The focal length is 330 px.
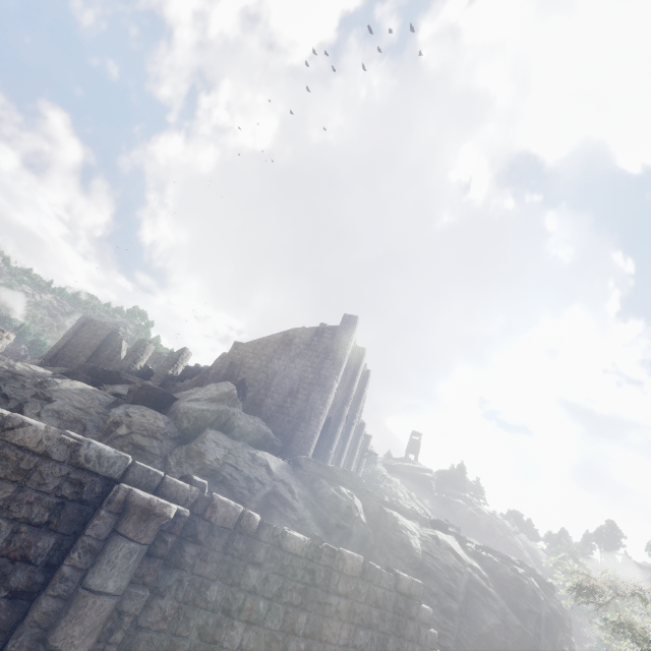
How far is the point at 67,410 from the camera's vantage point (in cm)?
1766

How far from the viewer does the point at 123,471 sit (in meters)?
5.37

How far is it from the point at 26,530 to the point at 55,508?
0.37m

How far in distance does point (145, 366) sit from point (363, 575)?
35.6 m

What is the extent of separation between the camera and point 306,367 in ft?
86.8

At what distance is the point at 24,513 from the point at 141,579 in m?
1.95

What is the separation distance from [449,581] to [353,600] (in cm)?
1129

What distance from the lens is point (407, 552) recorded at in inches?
617

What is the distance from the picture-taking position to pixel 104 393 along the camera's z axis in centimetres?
2153

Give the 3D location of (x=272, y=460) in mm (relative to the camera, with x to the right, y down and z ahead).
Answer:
(-2848, 7188, 17359)

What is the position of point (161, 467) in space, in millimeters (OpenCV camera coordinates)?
(-7732, 6679, 15320)

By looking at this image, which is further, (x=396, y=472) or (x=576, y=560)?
(x=396, y=472)

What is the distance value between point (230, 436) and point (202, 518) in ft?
42.0

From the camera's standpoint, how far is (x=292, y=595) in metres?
6.71

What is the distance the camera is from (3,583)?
4418 millimetres

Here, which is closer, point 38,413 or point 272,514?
point 272,514

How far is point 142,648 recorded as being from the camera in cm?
515

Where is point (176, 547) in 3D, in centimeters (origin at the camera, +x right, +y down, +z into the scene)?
(-259, 387, 566)

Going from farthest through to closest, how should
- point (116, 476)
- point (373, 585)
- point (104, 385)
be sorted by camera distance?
point (104, 385)
point (373, 585)
point (116, 476)

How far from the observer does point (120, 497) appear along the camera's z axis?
5.06m

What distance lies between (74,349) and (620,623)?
139ft

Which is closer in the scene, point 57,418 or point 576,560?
point 57,418

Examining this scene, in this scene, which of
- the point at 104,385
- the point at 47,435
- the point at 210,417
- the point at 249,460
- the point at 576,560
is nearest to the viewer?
the point at 47,435
